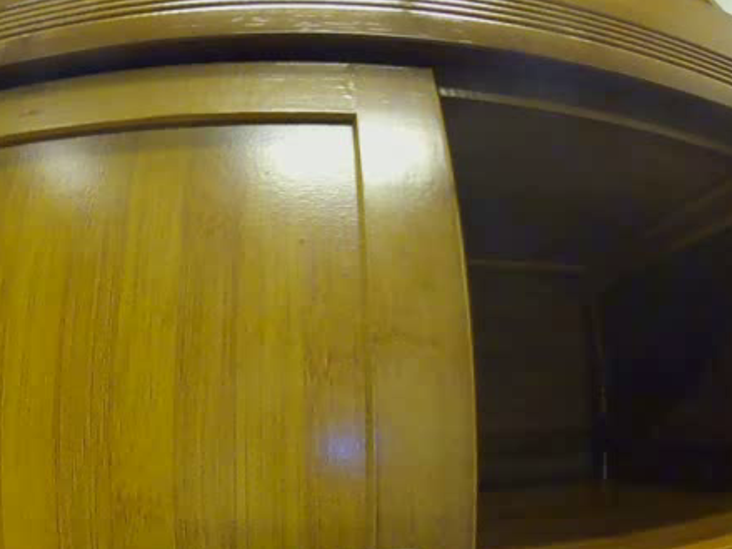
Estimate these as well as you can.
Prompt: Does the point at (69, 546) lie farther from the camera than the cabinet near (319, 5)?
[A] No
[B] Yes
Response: A

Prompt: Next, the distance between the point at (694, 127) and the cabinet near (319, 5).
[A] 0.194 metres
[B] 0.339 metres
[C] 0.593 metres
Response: A

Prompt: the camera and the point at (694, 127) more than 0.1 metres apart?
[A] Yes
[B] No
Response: A

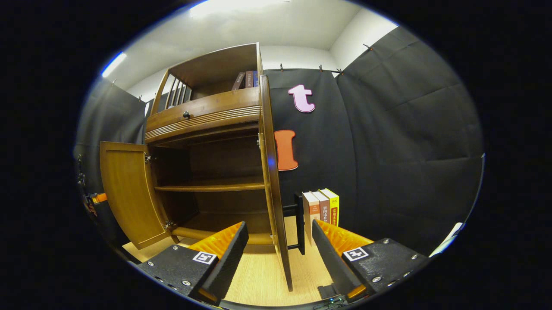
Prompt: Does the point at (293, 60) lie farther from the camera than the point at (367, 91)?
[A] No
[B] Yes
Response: B

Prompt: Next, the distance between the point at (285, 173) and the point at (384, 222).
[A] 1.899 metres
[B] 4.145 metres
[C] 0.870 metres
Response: C

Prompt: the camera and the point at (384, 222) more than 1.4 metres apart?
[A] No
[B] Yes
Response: A

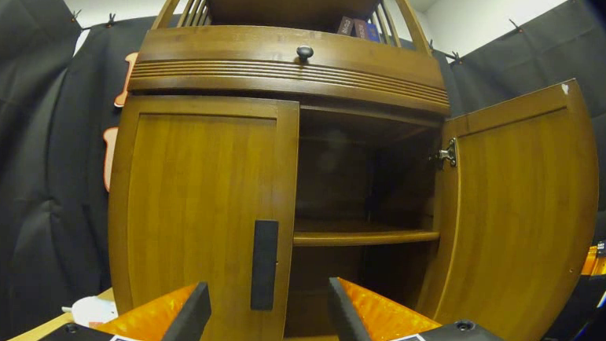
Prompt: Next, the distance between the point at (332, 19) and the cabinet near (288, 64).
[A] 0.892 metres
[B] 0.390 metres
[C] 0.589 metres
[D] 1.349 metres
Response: C

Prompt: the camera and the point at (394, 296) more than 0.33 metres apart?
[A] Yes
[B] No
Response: A

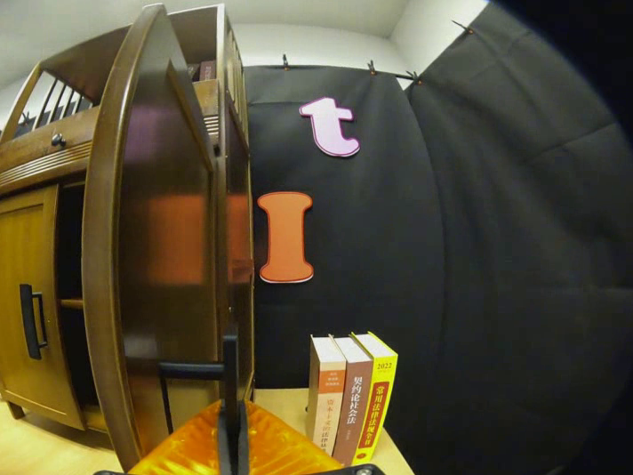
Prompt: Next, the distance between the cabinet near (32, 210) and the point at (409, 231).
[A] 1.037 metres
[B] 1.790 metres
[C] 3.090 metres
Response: A

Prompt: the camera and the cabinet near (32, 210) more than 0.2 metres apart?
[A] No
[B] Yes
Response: B

